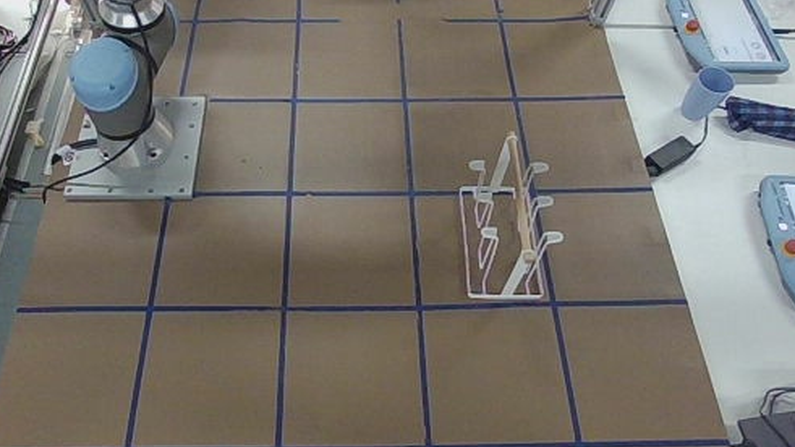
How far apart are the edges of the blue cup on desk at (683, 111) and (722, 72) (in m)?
0.113
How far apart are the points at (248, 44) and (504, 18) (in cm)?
60.7
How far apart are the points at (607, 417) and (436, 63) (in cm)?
80.7
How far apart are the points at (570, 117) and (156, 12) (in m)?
0.855
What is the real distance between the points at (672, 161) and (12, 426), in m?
1.365
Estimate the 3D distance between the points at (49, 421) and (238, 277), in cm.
38.1
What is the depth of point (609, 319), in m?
1.045
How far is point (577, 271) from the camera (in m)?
1.091
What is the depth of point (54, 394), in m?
0.991
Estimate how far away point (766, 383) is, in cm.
106.5
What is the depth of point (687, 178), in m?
1.285
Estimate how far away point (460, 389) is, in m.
0.993
